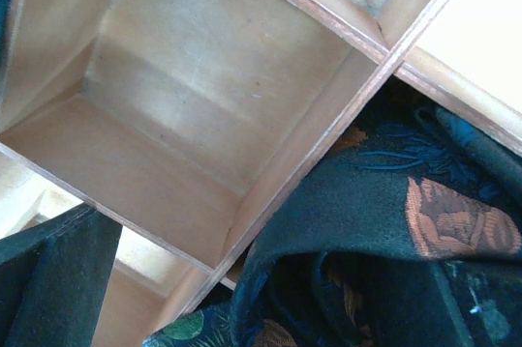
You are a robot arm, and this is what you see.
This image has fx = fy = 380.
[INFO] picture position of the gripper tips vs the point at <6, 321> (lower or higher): higher
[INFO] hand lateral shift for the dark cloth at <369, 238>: right by 0.03 metres
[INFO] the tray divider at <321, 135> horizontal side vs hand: right
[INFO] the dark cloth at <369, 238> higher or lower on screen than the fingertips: lower
